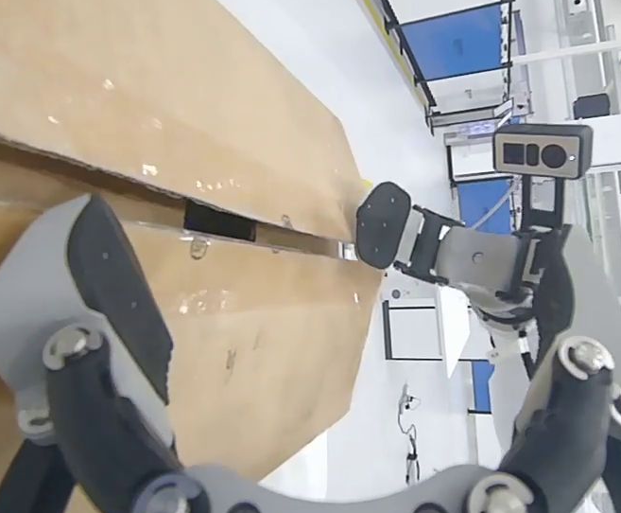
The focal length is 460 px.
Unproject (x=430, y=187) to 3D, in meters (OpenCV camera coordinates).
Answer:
(1.413, -0.806, 5.186)

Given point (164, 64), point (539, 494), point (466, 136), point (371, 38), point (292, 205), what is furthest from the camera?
point (466, 136)

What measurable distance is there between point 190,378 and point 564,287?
0.140m

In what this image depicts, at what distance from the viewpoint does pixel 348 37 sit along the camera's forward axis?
284.9cm

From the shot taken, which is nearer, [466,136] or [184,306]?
[184,306]

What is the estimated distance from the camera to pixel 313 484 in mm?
684

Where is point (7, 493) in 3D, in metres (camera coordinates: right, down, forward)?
(-0.053, 0.041, 0.083)

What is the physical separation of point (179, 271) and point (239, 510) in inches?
4.27

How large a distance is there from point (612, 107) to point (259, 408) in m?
6.877

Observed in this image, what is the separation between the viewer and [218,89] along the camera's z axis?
0.650ft

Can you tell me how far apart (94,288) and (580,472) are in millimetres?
92

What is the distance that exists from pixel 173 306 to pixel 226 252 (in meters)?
0.036

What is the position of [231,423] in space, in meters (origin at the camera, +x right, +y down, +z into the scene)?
(-0.036, 0.076, 0.216)

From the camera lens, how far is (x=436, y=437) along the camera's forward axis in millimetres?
4429

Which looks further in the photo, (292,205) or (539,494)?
(292,205)

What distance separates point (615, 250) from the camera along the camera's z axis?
20.560 ft

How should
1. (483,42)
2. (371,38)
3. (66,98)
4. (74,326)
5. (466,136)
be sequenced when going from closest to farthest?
(74,326)
(66,98)
(371,38)
(483,42)
(466,136)

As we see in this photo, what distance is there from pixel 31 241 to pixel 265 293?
13.9cm

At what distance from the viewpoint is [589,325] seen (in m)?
0.088

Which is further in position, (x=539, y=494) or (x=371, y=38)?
(x=371, y=38)

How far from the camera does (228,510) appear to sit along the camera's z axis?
68 mm

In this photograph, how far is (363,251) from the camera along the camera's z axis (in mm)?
301

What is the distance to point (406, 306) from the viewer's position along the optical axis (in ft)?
10.331
